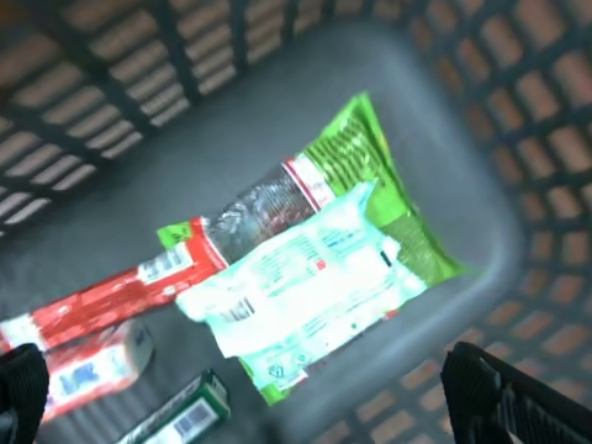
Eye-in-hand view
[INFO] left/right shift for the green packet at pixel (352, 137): 0.07 m right
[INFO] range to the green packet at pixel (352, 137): 0.25 m
